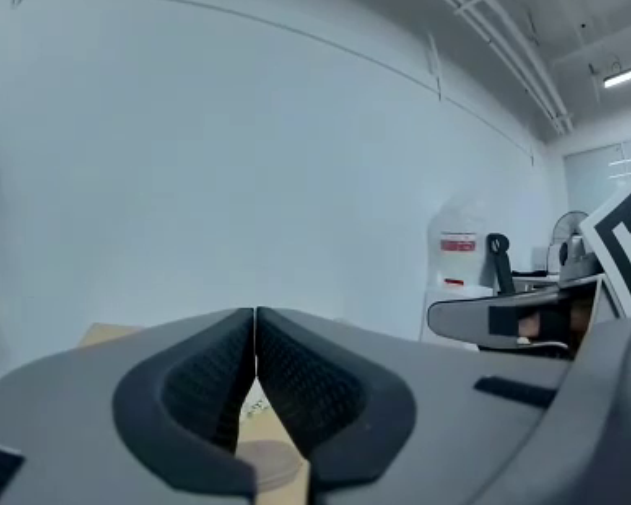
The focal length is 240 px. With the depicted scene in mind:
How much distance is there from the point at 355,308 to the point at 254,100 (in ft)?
3.710

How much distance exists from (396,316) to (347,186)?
0.823 metres

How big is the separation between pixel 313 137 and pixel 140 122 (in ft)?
2.545

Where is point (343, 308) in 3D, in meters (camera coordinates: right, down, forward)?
(0.144, 0.280, 1.288)

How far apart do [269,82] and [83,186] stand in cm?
92.1

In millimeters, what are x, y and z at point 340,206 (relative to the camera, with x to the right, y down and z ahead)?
(127, -222, 1215)

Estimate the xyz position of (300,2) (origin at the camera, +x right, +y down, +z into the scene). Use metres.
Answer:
(-0.005, -1.428, 0.992)

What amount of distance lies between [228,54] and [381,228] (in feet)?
3.871

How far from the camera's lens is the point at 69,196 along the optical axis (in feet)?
1.952

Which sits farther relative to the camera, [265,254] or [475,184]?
[475,184]

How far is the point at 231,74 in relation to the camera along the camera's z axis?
0.850m

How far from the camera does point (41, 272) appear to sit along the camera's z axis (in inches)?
22.67

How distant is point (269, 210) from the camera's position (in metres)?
1.017

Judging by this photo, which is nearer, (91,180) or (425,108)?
(91,180)

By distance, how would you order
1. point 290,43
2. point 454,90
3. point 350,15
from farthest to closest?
point 454,90 > point 350,15 > point 290,43

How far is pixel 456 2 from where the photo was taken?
4.180 ft

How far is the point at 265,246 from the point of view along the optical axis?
1.026 m

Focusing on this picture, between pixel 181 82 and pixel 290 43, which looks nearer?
pixel 181 82

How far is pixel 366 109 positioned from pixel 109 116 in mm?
1303

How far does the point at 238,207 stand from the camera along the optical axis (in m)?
0.944

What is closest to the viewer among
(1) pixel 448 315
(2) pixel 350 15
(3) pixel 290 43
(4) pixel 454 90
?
(1) pixel 448 315

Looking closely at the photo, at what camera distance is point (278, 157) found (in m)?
1.014

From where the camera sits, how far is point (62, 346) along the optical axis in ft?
2.125
